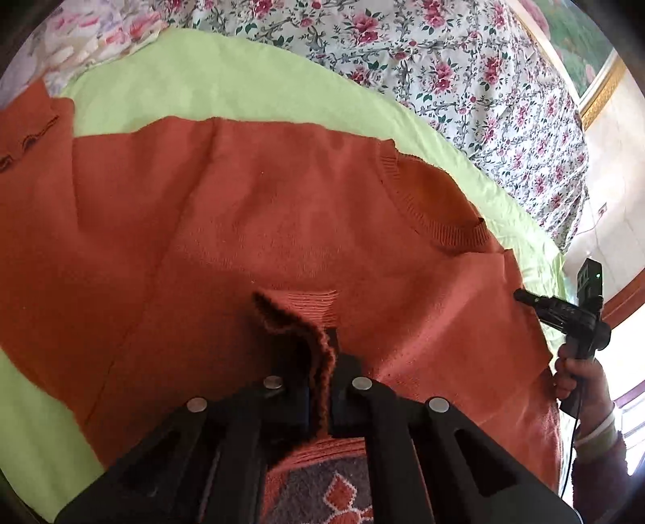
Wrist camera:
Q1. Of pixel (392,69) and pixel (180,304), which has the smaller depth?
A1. pixel (180,304)

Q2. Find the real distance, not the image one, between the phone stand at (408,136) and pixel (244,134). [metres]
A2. I don't see a phone stand.

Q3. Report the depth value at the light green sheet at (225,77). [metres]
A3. about 0.185m

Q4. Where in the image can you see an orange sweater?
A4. (242,210)

